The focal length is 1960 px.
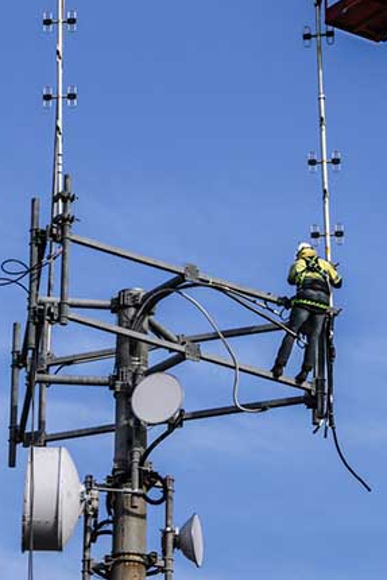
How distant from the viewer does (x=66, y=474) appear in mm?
22598

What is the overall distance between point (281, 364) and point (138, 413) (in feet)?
9.58

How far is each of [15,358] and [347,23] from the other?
37.5ft

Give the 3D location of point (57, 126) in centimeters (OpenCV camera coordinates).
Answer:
(-208, -250, 2995)

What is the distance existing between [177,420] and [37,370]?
6.00 feet

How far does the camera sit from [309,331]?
2573 cm

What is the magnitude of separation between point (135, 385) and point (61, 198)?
7.86 feet

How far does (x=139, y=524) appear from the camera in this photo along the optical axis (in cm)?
2302

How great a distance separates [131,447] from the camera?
23397mm

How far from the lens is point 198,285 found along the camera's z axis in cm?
2369

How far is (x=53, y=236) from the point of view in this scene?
23.7 m

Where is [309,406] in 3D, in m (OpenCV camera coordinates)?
(1.45, 1.46, 24.50)

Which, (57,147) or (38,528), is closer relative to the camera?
(38,528)

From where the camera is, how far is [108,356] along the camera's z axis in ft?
79.8

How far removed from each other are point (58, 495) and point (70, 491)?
0.19 meters

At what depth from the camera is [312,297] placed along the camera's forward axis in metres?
26.1

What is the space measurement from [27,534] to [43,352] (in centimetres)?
237

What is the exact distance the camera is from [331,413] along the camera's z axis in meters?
24.5

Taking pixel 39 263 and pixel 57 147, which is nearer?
pixel 39 263

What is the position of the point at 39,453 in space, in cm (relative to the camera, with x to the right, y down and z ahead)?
(-178, 190, 2282)
